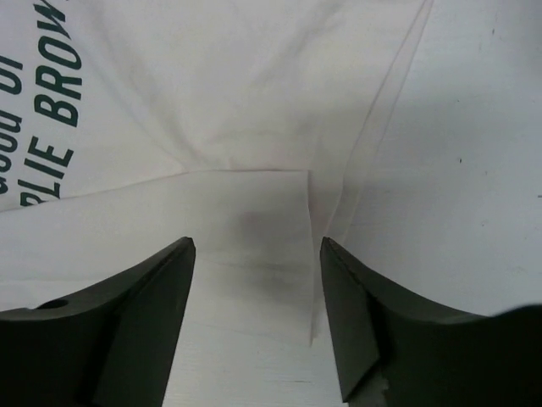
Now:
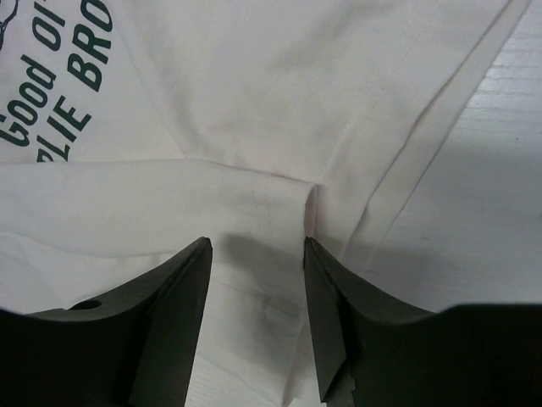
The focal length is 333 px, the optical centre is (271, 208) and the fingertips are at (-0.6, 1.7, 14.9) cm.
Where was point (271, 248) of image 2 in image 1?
[275, 228]
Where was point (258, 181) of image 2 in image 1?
[255, 178]
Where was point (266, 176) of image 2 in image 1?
[261, 173]
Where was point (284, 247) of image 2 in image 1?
[291, 225]
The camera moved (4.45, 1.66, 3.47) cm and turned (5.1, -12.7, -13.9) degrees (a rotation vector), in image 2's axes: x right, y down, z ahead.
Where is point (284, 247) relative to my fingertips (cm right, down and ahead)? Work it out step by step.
In image 1: (291, 225)
Lens distortion: small
Corrected for the turn = (291, 225) rotated by (-5.1, 12.7, 13.9) degrees = (358, 270)
Shift in x = 358 - 284 = 74 px
Pixels from centre = 358 - 271 = 87 px
Depth = (focal length * move right - pixels from centre * move ahead) / shift = (333 * 4.45 - 87 * 3.47) / 74 = (1481.85 - 301.89) / 74 = 1179.96 / 74 = 15.9 cm
Right of the camera = (x - centre x) * depth / focal length = (284 - 271) * 15.9 / 333 = 0.6 cm
Down from the camera = (y - centre y) * depth / focal length = (247 - 208) * 15.9 / 333 = 1.9 cm
Offset = (right, down, depth) - fingertips = (0.6, 1.9, 15.9) - (-0.6, 1.7, 14.9) = (1.2, 0.2, 1.0) cm
Would the fingertips close on that exact spot? yes
